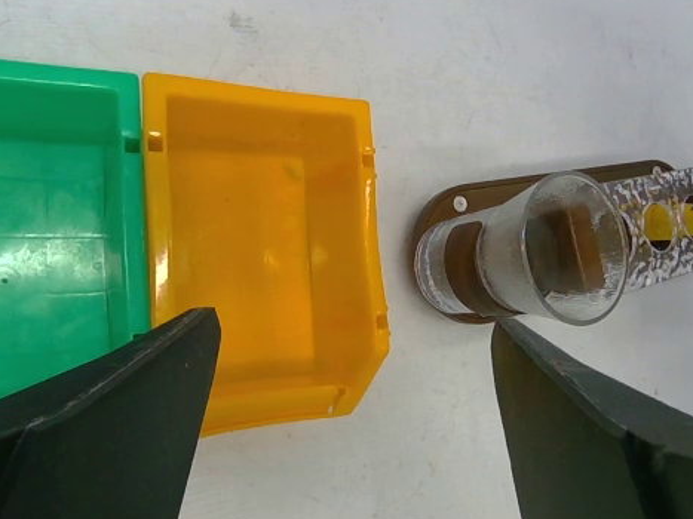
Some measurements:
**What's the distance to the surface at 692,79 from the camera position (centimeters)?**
58.6

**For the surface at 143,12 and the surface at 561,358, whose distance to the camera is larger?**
surface at 143,12

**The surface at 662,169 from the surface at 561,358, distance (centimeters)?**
47.9

